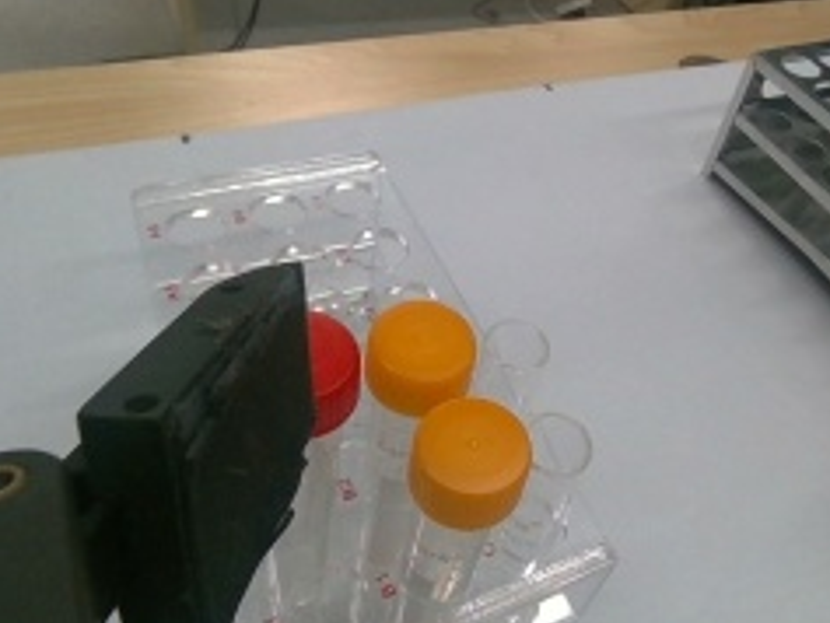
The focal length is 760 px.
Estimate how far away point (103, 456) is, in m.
0.064
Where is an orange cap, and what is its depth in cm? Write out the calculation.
Location: (474, 449)
Edge pixels: (471, 400), (471, 530)
Size in pixels = 530 − 400 = 130 px
Real size ≈ 2.2 cm
Distance = focal length × real size ÷ size in pixels = 760 × 2.2 ÷ 130 = 12.9 cm
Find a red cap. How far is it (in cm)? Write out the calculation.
Location: (330, 341)
Edge pixels: (334, 320), (334, 428)
Size in pixels = 428 − 320 = 108 px
Real size ≈ 1.9 cm
Distance = focal length × real size ÷ size in pixels = 760 × 1.9 ÷ 108 = 13.4 cm
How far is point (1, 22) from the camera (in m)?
1.574
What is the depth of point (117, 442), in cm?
6.3
